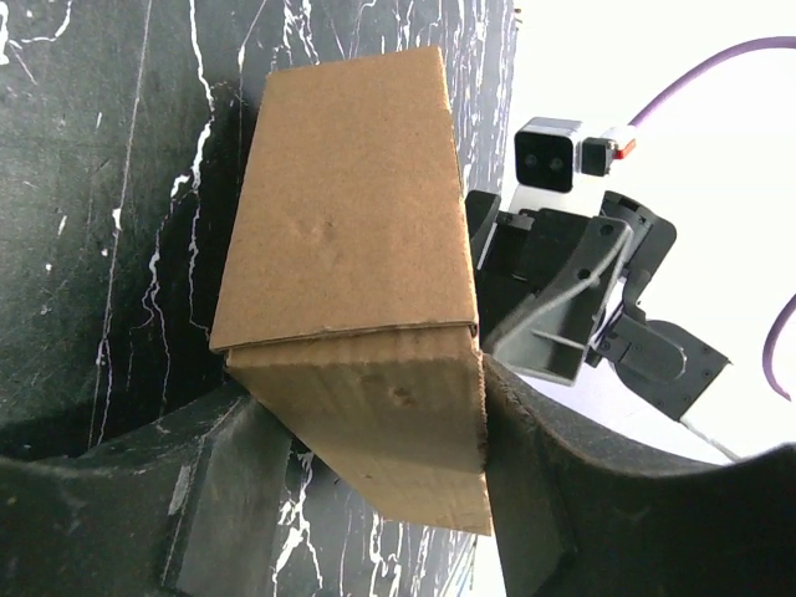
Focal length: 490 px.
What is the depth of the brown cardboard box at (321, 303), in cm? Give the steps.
Real span ≈ 5.1 cm
Endpoints: (217, 314), (473, 288)
Apparent span = sqrt((473 - 217)^2 + (314 - 288)^2) = 257 px
Depth = focal length * real span / apparent span = 490 * 5.1 / 257 = 9.7 cm
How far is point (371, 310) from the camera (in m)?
0.093
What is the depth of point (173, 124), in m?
0.116
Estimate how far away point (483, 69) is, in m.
0.470
